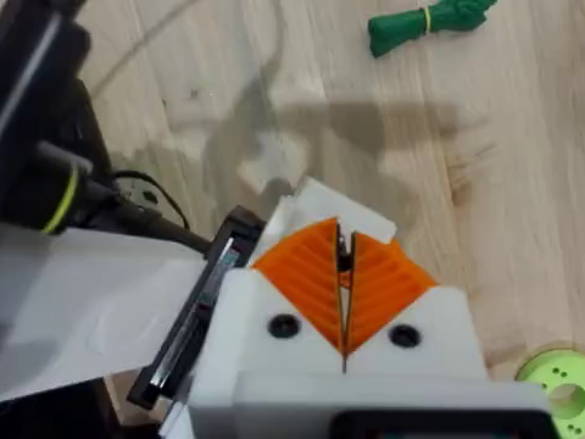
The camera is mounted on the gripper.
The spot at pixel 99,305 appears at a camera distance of 171 millimetres.
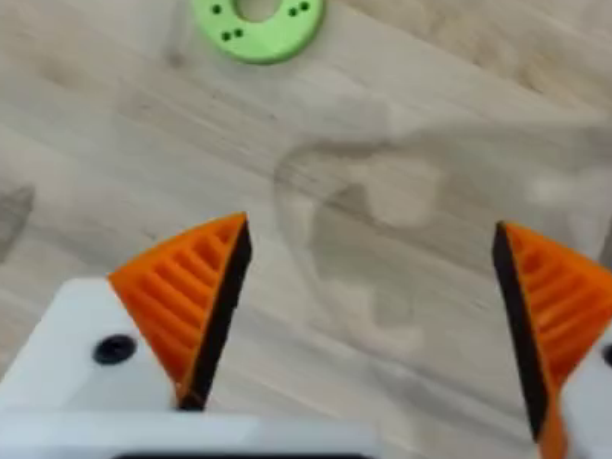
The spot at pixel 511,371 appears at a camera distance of 417 millimetres.
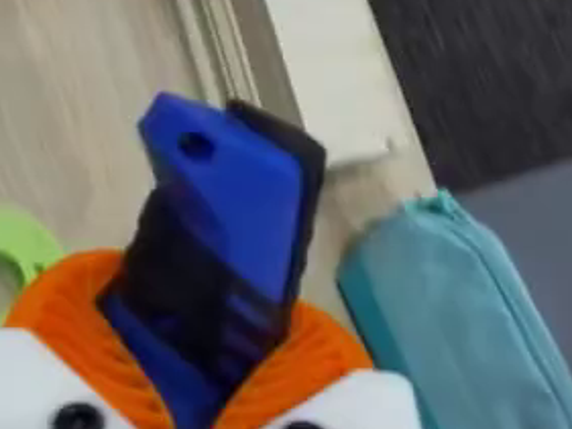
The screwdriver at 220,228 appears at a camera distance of 147 millimetres.
